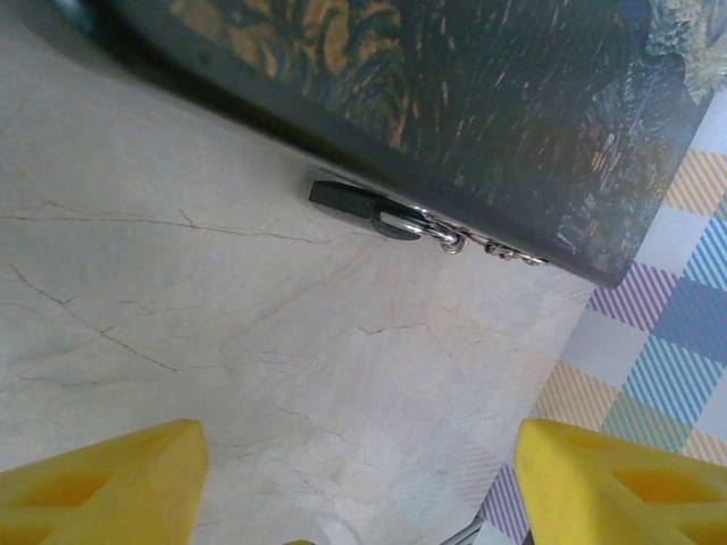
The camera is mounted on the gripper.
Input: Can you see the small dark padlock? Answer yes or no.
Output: yes
